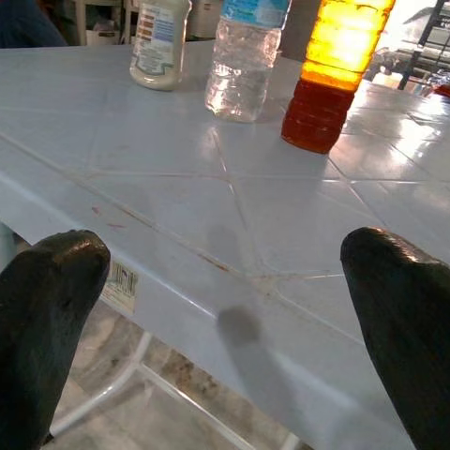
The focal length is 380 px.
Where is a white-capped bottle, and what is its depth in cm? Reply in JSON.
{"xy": [157, 61], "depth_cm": 42.4}
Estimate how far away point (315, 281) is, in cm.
20.0
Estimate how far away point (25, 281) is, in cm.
6.8
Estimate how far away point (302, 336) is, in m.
0.168
